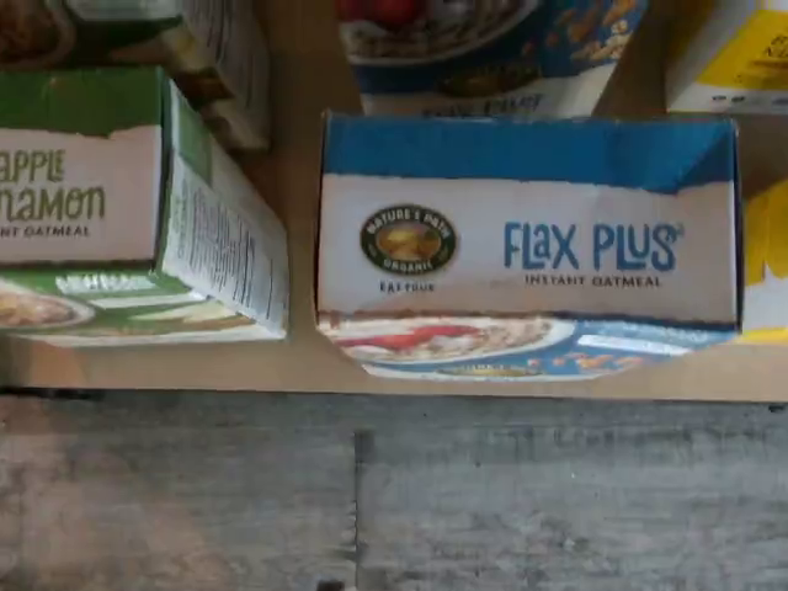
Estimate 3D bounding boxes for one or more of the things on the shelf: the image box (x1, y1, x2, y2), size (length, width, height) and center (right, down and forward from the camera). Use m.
- blue oatmeal box: [316, 116, 742, 380], [0.121, 0.076, 0.203], [0.044, -0.003, 0.318] m

